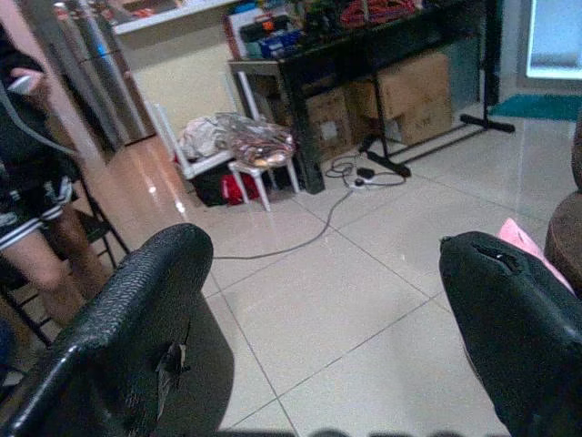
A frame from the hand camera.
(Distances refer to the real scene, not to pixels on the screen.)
Q: Please estimate how far the spot at <380, 271> lies from the spot at <55, 262>.
A: About 106.6 cm.
Q: how far between the spot at <316, 358> and the spot at <317, 372>
A: About 4.7 cm.
Q: From where this photo was taken, how far away is the spot at <316, 358>?
A: About 111.4 cm.
Q: How far is the spot at <393, 373> from where the picture was taken?
A: About 100.7 cm.
Q: Find the distance between the spot at <319, 360> and the camera.
A: About 110.8 cm.
Q: How far off is the spot at <55, 262> from whoever took this picture?
A: About 112.8 cm.
Q: closer to camera: the spot at <24, 242> or the spot at <380, 271>?
A: The spot at <24, 242>.
Q: camera to the spot at <317, 372> distance pls
A: About 107.6 cm.
